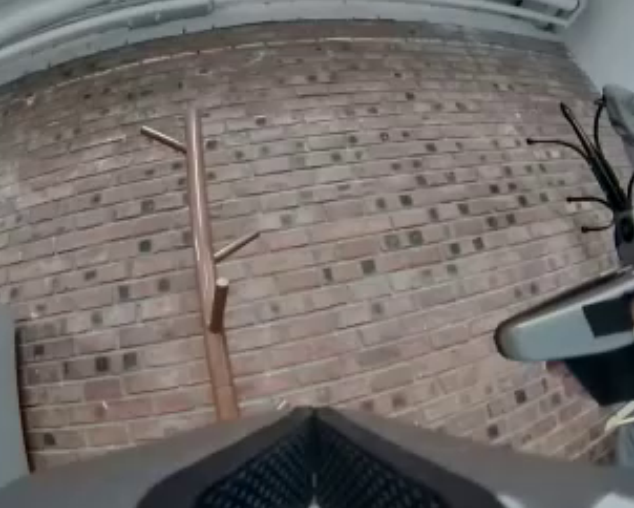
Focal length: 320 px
| closest between the point at (540, 194) and the point at (339, 259) | the point at (339, 259) |
| more distant of the point at (26, 320) / the point at (326, 106) | the point at (326, 106) |
| Euclidean distance the point at (339, 259) to the point at (569, 34) | 2148 mm |
